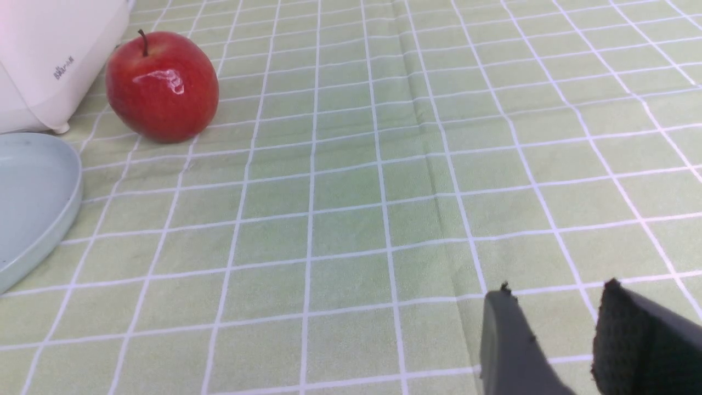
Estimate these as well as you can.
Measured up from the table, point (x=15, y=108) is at 5 cm.
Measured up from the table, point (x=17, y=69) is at 7 cm.
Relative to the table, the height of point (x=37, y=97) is 5 cm.
